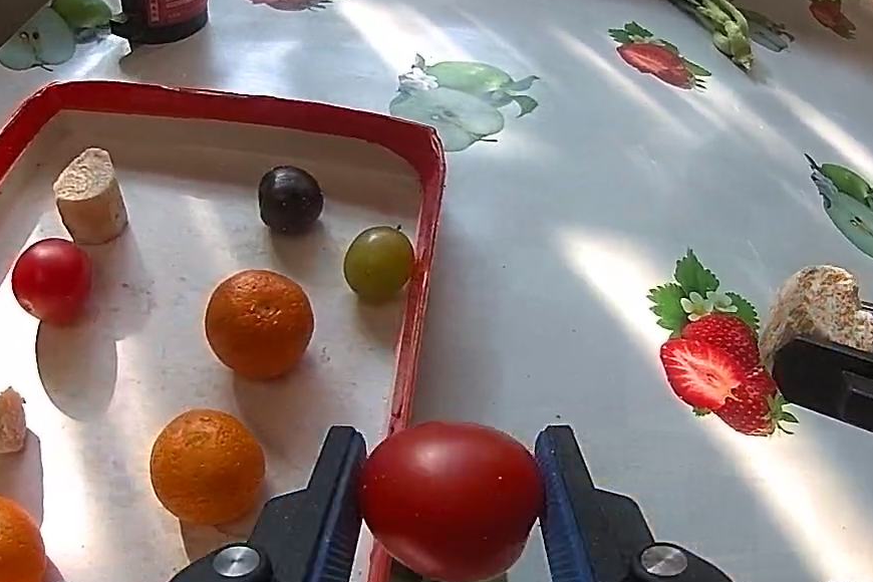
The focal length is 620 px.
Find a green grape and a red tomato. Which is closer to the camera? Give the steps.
Green grape: pixel (380, 257), depth ≈ 22.6 cm
Red tomato: pixel (454, 497), depth ≈ 10.4 cm
Compare the depths: 10.4 < 22.6
Answer: red tomato
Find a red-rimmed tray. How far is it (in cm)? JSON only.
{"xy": [147, 366], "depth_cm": 20.3}
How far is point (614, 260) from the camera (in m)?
0.274
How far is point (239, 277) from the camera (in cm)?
19.7
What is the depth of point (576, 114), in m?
0.344
